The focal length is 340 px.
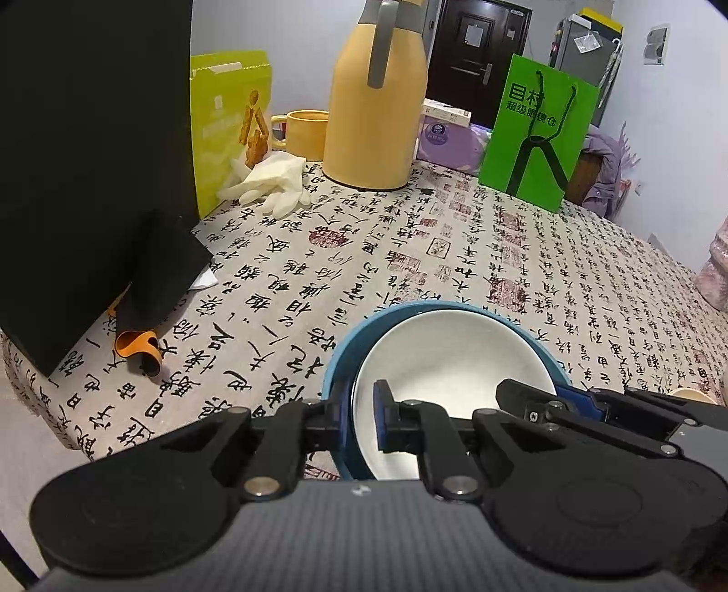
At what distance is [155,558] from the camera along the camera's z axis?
0.111 feet

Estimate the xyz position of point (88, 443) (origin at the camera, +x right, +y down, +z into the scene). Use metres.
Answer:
(-0.197, 0.101, 0.169)

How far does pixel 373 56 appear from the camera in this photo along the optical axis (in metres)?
0.344

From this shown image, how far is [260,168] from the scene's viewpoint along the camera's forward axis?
44.1 cm

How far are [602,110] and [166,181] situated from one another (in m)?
3.417

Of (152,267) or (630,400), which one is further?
(152,267)

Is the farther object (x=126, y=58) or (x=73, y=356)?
(x=73, y=356)

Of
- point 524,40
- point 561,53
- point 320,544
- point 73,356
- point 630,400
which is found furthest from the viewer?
point 524,40

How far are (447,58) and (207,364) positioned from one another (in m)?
5.136

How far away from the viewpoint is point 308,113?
1.899 feet

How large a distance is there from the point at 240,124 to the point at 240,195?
0.338ft

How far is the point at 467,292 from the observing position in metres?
0.354

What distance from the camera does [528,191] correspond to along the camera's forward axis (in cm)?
59.2

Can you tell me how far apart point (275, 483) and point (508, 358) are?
16.7cm

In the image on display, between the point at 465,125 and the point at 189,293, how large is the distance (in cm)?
56.5

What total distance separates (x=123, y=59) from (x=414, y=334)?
31.5cm

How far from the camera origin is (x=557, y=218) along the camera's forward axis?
1.883 ft

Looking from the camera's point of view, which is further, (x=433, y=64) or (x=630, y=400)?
(x=433, y=64)

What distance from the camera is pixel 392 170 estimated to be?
0.493 m

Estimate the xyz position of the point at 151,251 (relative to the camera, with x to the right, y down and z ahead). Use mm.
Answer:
(-202, -49, 278)

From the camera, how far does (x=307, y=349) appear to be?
0.268 metres

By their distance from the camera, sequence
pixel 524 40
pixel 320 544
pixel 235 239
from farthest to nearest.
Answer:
pixel 524 40 > pixel 235 239 > pixel 320 544

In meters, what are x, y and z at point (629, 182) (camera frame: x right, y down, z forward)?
(1.738, -0.782, 1.605)
